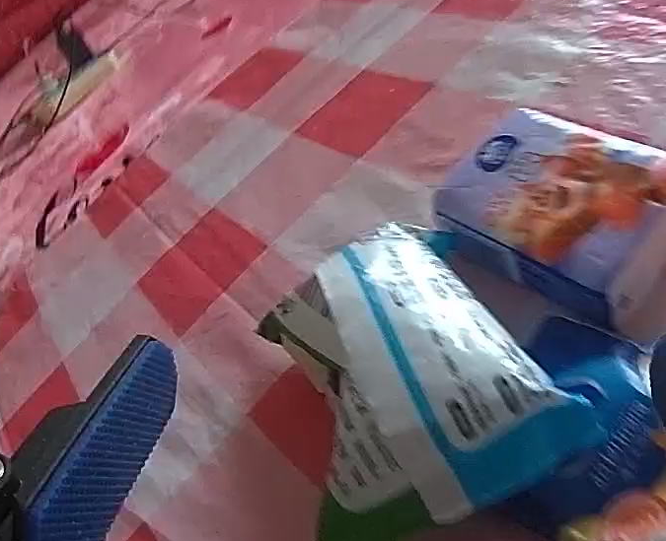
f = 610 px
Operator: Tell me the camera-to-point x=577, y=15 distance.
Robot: Roughly 10.4 inches from the viewpoint.
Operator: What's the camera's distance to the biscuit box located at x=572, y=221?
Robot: Roughly 6.4 inches.
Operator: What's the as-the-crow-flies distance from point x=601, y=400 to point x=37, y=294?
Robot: It comes to 12.3 inches.
